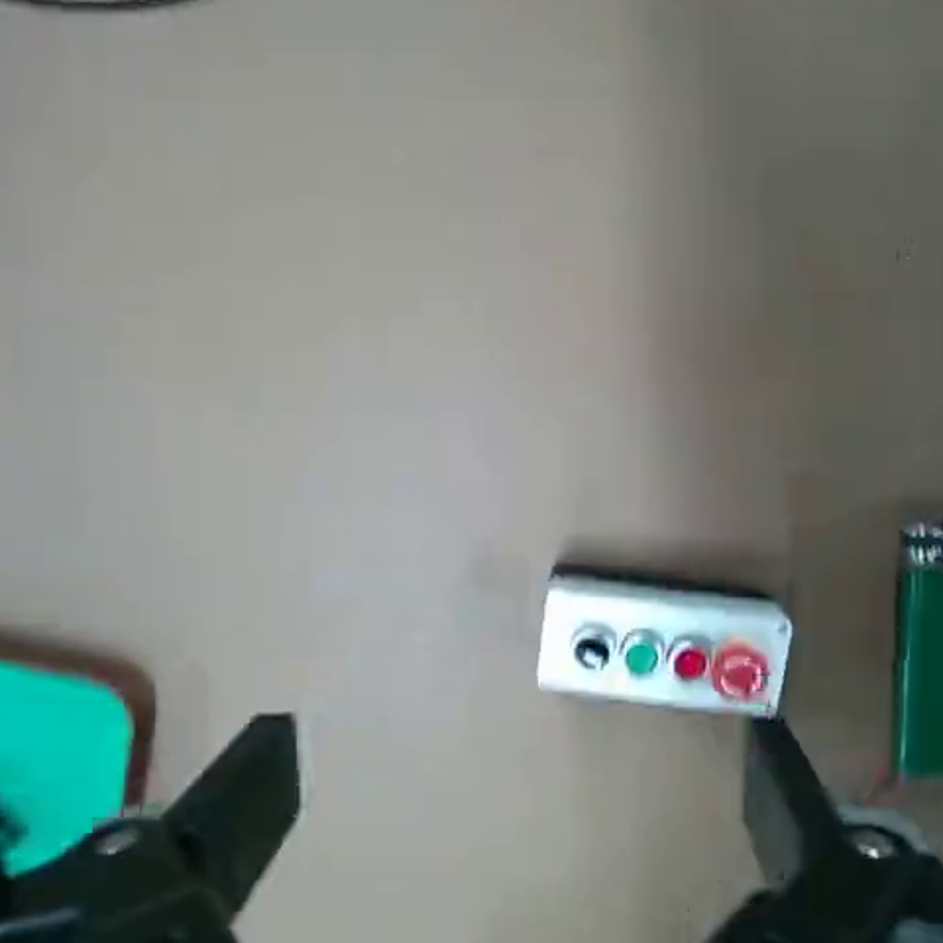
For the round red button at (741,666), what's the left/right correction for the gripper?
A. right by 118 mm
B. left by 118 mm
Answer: A
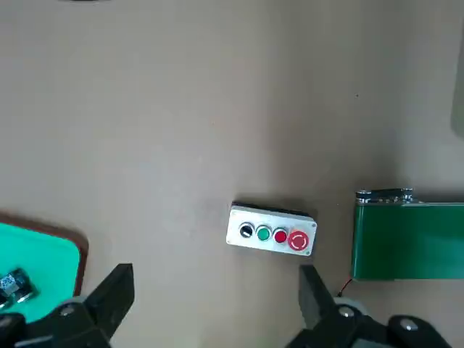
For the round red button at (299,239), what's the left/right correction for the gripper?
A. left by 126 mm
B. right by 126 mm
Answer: B
